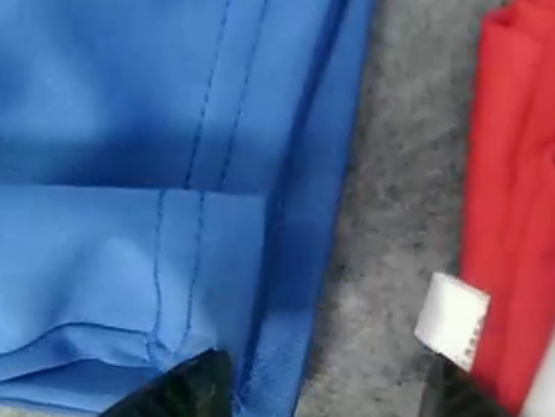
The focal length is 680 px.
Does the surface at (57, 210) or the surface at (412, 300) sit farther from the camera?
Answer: Between the surface at (57, 210) and the surface at (412, 300), the greater distance from the camera belongs to the surface at (412, 300).
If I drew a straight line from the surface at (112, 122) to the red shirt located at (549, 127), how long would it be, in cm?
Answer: The distance separating the surface at (112, 122) and the red shirt located at (549, 127) is roughly 7.3 cm.
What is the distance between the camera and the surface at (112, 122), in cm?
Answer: Measured from the camera, the surface at (112, 122) is 12.1 cm away.
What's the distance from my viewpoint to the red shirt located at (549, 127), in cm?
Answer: The scene depth at the red shirt located at (549, 127) is 11.0 cm.
